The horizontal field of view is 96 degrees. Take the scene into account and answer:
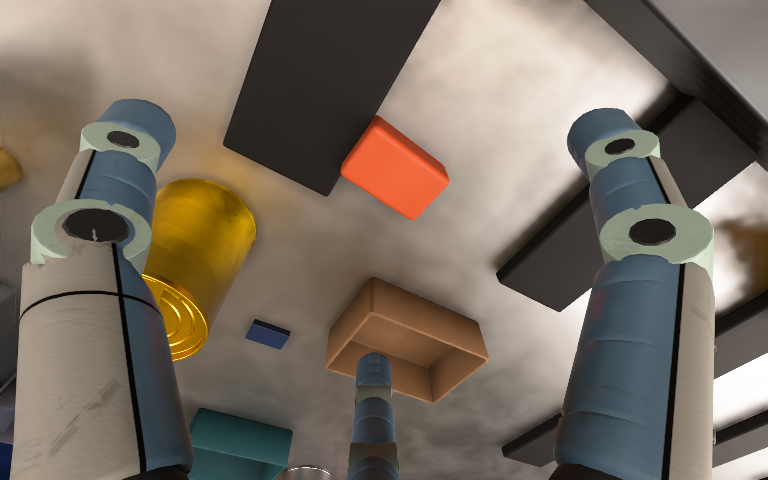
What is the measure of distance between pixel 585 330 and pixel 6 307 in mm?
353

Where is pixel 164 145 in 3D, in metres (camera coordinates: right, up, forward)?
(-0.064, 0.028, 0.101)

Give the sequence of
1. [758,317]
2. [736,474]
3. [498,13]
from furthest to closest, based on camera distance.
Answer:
[736,474] → [758,317] → [498,13]

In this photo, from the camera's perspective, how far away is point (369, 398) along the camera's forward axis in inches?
6.01

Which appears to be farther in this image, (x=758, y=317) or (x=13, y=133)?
(x=758, y=317)

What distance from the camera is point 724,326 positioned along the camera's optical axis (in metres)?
0.270

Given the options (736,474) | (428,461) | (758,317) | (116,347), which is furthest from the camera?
(736,474)

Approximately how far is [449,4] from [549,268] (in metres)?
0.165

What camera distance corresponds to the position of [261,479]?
1.279 ft

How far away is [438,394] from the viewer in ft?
0.909

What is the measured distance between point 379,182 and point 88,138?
0.118 meters

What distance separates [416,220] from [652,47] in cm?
13.6

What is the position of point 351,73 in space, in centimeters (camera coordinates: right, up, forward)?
(-1.5, 7.6, 15.7)

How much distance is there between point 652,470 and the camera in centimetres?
4.3

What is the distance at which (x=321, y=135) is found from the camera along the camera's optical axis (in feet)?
0.568

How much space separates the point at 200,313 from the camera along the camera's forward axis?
14.9cm

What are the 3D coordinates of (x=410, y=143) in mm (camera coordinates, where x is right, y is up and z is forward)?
(14, 50, 179)

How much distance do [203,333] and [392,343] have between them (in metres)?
0.158

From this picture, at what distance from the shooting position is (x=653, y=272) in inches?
2.38

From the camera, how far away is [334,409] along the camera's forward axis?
0.348 m

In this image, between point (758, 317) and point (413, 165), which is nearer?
point (413, 165)

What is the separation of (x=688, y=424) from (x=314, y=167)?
17.0 centimetres

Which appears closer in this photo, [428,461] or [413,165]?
[413,165]
